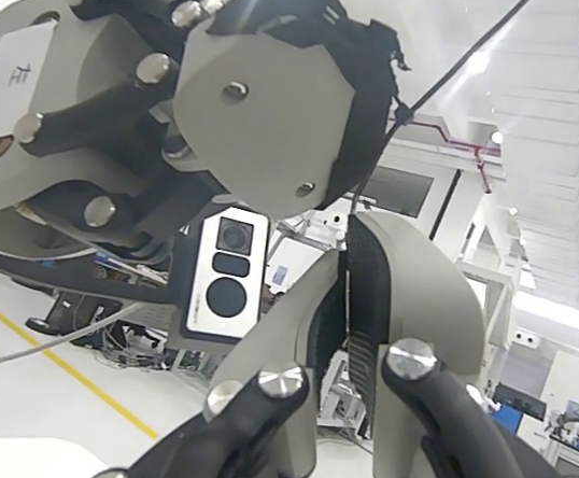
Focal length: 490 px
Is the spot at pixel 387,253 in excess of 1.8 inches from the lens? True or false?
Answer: true
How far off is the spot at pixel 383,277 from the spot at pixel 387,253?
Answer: 0.5 centimeters
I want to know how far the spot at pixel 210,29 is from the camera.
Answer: 10.1 centimeters
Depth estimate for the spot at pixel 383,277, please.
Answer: 10.1 centimeters
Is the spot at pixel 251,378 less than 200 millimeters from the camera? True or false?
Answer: true
